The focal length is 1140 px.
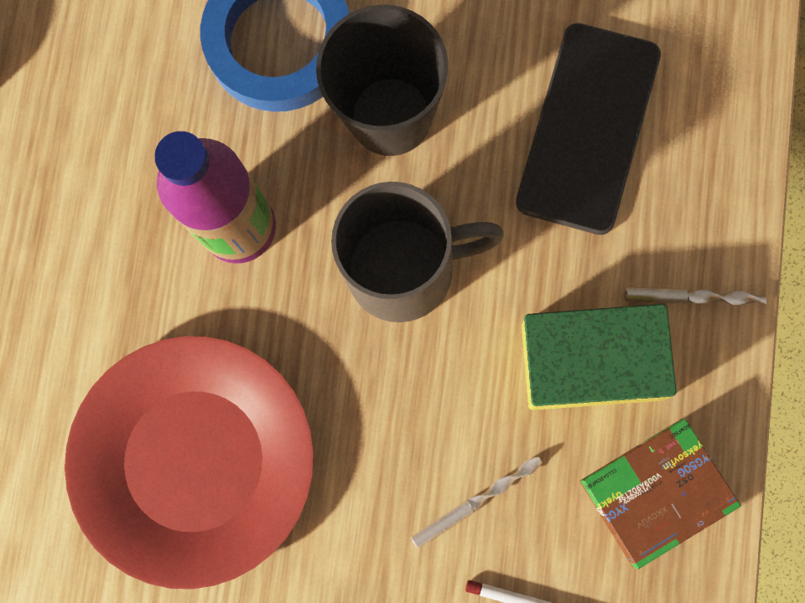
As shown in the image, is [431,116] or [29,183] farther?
[29,183]

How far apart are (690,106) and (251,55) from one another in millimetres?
334

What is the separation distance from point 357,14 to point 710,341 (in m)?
0.339

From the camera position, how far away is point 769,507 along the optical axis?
1382mm

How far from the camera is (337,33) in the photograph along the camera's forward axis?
2.516ft

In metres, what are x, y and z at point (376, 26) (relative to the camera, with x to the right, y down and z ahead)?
(-0.018, -0.190, 0.783)

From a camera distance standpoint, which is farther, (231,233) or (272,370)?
(272,370)

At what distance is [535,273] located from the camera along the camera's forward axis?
82.9cm

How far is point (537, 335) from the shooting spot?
2.562ft

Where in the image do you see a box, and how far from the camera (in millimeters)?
(660, 493), 771 millimeters

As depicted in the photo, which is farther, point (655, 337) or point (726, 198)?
point (726, 198)

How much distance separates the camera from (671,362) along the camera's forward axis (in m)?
0.773

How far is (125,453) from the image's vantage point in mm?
818

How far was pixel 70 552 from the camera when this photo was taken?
0.812 metres

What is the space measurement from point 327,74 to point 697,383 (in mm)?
340

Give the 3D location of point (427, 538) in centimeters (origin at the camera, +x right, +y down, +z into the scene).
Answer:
(1.7, 16.6, 79.2)

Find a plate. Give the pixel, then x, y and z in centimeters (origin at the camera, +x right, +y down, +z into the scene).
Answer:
[189, 462], at (-15.3, 11.6, 81.4)

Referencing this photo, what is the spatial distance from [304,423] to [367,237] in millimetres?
144

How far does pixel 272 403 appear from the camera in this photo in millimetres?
810
